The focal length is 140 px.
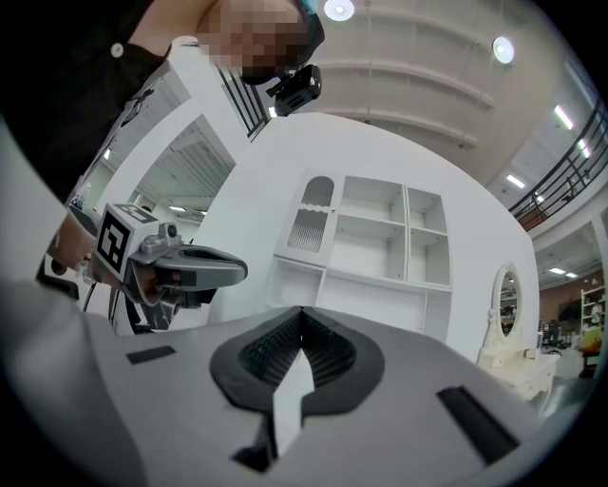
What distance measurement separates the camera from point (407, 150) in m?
1.25

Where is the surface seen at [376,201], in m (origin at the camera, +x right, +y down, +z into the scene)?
(0.572, -0.296, 1.040)

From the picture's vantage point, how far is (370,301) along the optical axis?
0.82 meters

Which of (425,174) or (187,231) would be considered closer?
(425,174)

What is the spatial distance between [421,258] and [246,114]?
286.4 centimetres

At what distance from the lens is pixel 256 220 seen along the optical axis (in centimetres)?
121.5

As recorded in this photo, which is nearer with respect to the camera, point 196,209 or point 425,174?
point 425,174

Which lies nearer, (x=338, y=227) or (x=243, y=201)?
(x=338, y=227)

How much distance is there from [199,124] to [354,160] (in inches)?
69.59

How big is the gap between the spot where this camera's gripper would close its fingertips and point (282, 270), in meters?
0.79

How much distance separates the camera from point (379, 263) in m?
0.89

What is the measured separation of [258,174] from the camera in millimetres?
1463

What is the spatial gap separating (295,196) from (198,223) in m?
4.52

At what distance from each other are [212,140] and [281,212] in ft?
4.44

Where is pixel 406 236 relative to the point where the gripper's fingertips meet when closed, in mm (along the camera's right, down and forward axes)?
(564, -66, 581)

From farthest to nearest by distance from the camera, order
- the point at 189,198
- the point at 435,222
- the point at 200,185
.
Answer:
the point at 189,198 > the point at 200,185 > the point at 435,222

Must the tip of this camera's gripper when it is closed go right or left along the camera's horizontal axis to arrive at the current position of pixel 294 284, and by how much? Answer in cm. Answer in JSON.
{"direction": "left", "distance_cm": 5.4}

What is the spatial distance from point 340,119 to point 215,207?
2.06 meters

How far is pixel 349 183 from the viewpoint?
961 mm

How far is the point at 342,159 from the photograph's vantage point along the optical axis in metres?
1.32

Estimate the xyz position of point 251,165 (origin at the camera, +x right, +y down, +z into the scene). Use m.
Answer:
(-0.635, -0.878, 1.566)

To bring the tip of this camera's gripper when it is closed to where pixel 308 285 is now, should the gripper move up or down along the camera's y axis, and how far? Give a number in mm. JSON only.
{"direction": "down", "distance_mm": 257}

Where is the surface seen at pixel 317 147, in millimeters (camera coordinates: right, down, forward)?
(156, -1030, 1465)

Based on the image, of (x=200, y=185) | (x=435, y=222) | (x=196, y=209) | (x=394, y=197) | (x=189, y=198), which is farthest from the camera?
(x=196, y=209)

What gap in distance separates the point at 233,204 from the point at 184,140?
1.45m

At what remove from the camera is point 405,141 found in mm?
1323

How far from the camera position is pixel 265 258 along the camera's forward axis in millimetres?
1056
